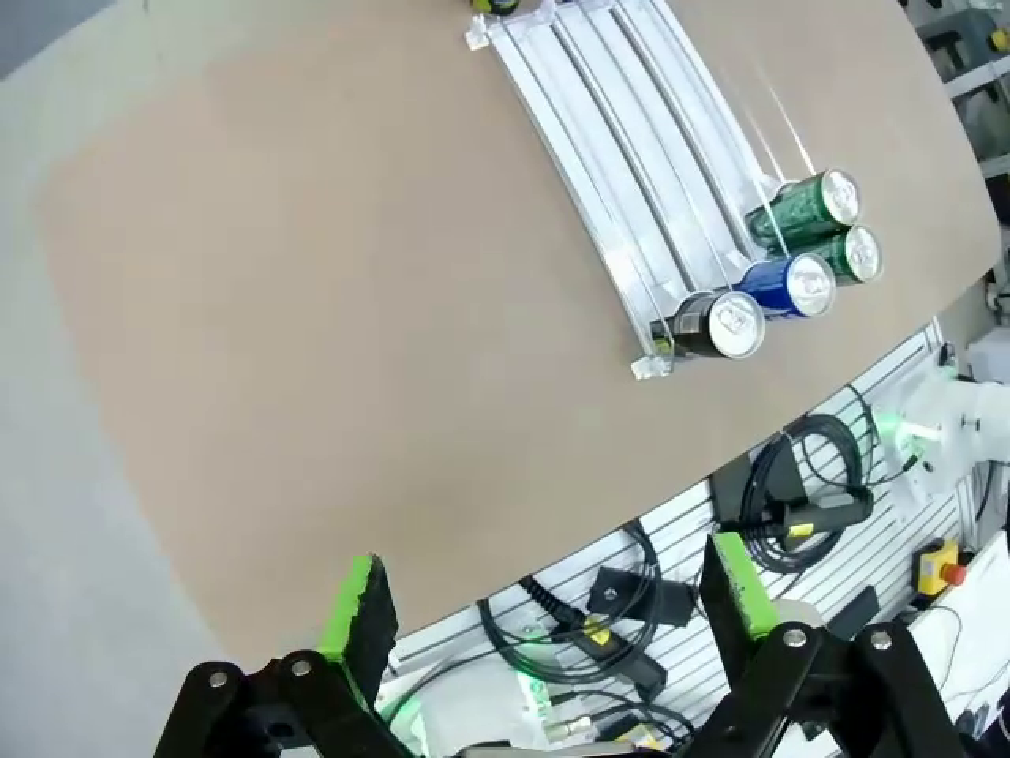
Prompt: Gust hitting the blue can near (791, 288) on its centre-facing side: would it move right or left in the photo?
Response: right

Prompt: The blue can near (791, 288) lands on which side, right or left, if the image is flipped top-to-bottom?
Response: right

